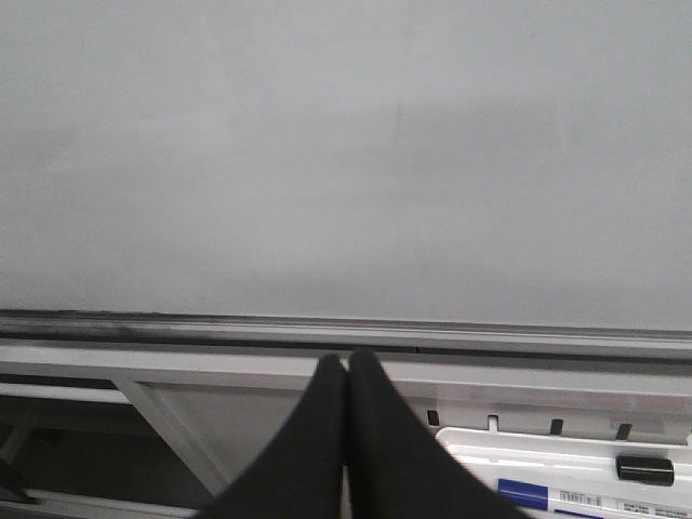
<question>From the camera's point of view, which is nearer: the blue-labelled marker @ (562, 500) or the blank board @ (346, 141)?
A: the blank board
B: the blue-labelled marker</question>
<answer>A: the blank board</answer>
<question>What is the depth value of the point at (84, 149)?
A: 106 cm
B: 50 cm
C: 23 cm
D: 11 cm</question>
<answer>C: 23 cm</answer>
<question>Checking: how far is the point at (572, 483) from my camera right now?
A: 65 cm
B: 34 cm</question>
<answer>B: 34 cm</answer>
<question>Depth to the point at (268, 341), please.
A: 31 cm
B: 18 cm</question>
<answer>A: 31 cm</answer>
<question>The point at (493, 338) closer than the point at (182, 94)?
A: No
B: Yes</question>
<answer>A: No</answer>
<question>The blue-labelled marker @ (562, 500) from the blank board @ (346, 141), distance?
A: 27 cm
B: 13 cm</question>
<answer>A: 27 cm</answer>
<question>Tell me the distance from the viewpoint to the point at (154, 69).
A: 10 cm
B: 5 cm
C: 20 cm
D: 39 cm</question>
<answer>C: 20 cm</answer>
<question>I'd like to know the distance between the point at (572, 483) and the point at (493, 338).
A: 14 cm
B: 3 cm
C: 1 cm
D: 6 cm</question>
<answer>A: 14 cm</answer>
